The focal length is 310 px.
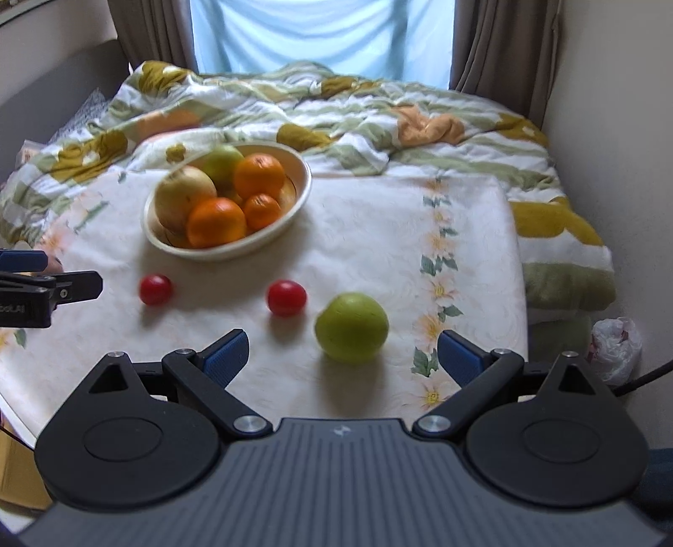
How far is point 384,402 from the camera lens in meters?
0.205

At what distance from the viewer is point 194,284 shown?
0.895ft

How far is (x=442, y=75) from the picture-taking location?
1.229 meters

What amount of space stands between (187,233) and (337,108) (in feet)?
2.631

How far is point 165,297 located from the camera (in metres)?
0.253

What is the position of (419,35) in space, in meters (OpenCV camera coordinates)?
(0.348, -1.001, 1.103)

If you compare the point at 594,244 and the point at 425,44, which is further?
the point at 425,44

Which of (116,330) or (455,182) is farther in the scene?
(455,182)

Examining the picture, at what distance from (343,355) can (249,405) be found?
79mm

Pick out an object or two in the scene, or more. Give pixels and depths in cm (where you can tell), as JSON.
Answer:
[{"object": "bowl", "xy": [295, 202]}, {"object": "green apple", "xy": [351, 327], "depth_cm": 19.8}]

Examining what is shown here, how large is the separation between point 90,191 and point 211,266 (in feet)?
1.081

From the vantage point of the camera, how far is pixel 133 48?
1.085 m

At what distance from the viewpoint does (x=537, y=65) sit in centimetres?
90.1

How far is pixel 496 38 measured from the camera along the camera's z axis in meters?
0.881

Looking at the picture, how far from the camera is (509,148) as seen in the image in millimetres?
744

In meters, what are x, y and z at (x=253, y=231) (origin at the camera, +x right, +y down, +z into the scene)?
(-0.083, -0.028, 0.290)

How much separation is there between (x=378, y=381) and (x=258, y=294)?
12.5 centimetres

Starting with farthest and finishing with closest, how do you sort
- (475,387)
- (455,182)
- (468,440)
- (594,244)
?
(594,244) → (455,182) → (475,387) → (468,440)
